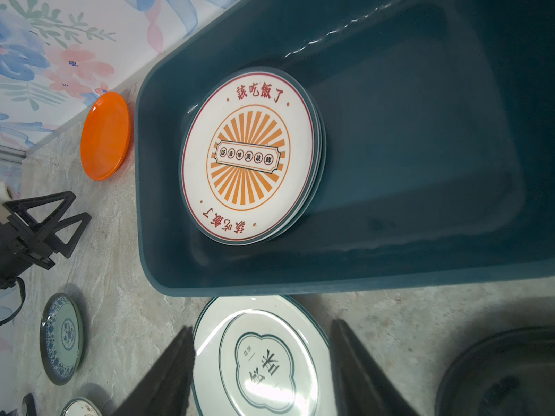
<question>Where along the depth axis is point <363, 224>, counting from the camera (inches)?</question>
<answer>8.8 inches.</answer>
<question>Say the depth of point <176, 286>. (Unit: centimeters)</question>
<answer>22.7 centimeters.</answer>
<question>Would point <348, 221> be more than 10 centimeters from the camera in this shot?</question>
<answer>Yes.</answer>
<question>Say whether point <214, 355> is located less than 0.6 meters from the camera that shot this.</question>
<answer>Yes.</answer>
